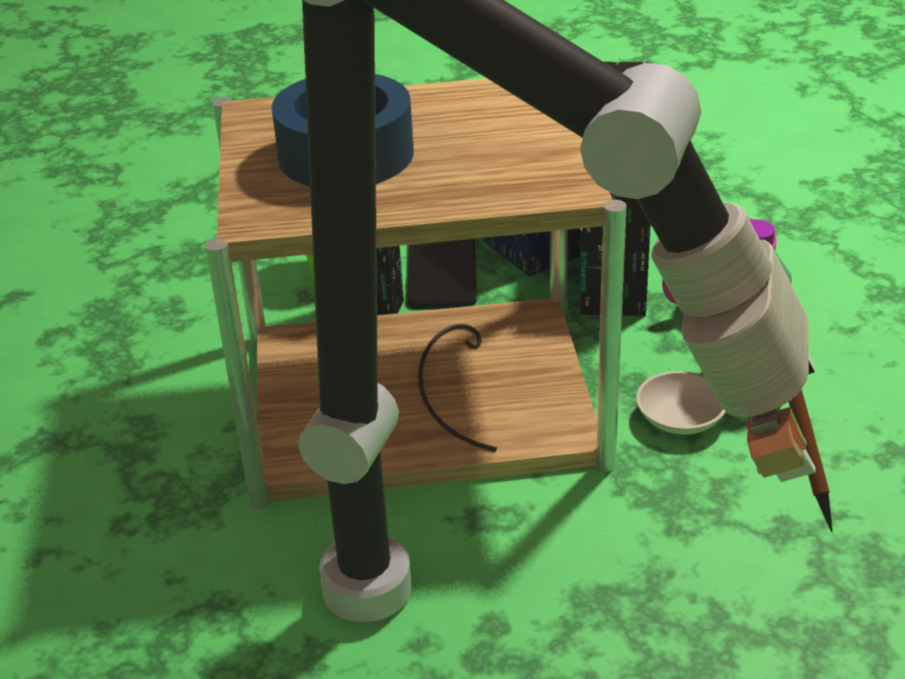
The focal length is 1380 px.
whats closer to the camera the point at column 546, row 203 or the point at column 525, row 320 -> The point at column 546, row 203
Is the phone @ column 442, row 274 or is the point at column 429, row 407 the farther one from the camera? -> The phone @ column 442, row 274
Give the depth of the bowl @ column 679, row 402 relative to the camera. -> 1.27 meters
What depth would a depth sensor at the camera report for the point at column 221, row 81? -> 1.86 meters
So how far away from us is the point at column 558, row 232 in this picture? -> 1.33 meters
